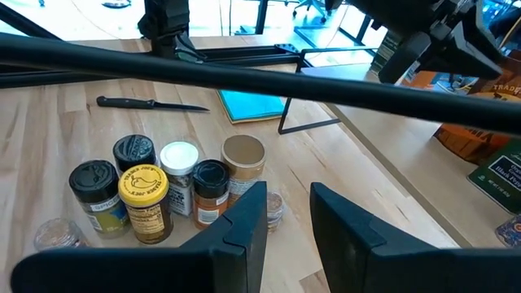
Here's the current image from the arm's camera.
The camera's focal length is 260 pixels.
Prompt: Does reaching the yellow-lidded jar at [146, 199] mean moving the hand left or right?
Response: left

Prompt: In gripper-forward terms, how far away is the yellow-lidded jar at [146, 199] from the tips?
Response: 0.137m

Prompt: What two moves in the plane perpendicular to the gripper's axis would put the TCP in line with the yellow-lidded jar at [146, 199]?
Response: left by 0.133m, down by 0.089m

